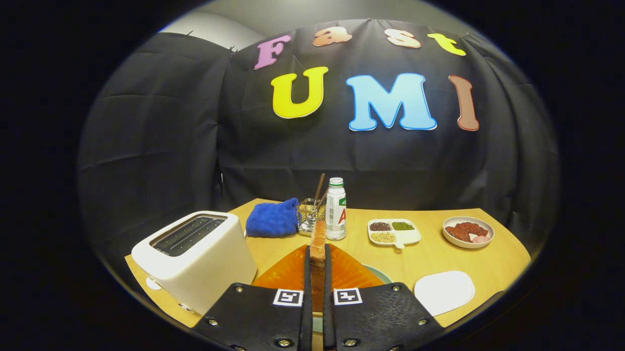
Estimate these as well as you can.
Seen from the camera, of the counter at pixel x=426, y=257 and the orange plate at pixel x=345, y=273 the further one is the counter.
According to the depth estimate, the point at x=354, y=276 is 8.1 centimeters from the camera.
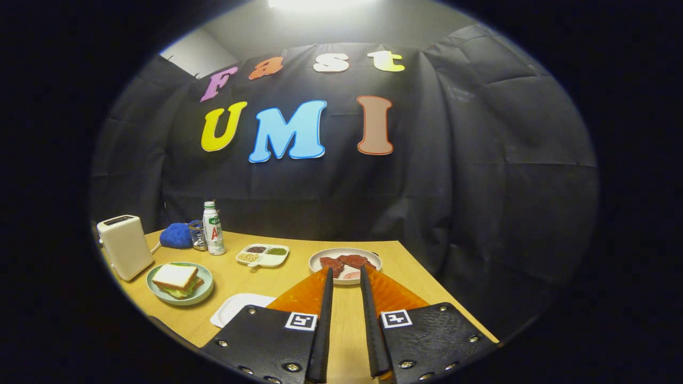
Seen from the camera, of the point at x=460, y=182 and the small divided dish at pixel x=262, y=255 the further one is the point at x=460, y=182.
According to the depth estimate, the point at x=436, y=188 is 64.9 centimeters from the camera.
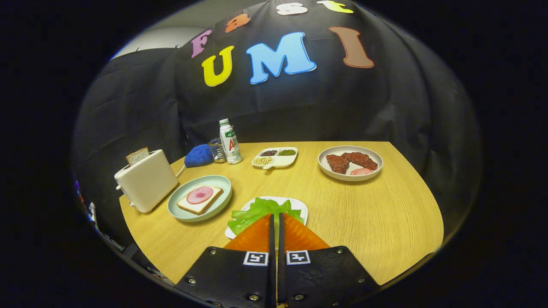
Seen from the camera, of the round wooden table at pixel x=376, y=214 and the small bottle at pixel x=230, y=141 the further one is the small bottle.
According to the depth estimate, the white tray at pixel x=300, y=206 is 27.1 centimeters from the camera.
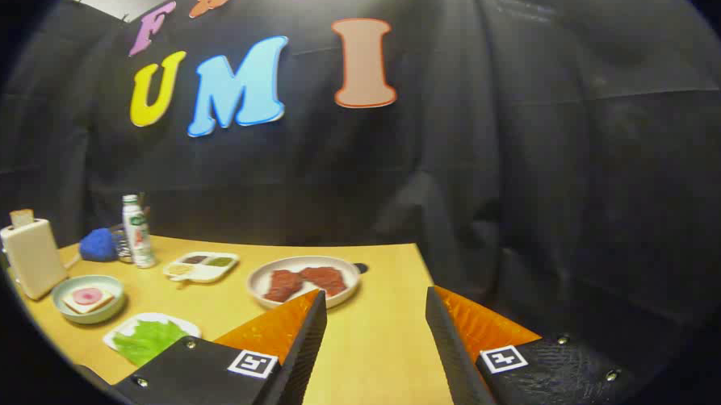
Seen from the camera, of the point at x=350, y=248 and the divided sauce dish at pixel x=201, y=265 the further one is the point at x=350, y=248.
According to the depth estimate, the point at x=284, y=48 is 61.3 centimeters from the camera.
